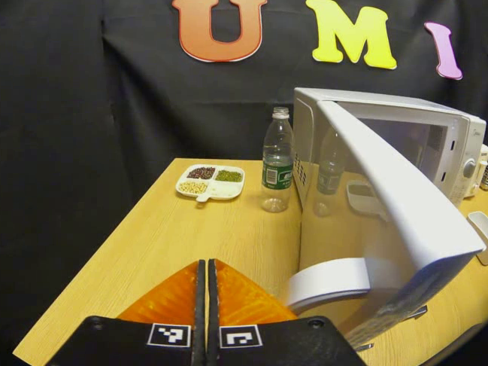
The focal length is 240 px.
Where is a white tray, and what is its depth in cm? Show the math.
Pixel: (222, 190)
Edges: (177, 183), (244, 183)
Apparent span = 244 - 177 = 67 px
Real span ~ 15.4 cm
Depth = focal length * real span / apparent span = 240 * 15.4 / 67 = 55.2 cm
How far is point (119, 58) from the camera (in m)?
0.661
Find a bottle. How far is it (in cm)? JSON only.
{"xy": [279, 156], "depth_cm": 40.7}
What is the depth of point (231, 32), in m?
0.643
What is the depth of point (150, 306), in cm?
8.3
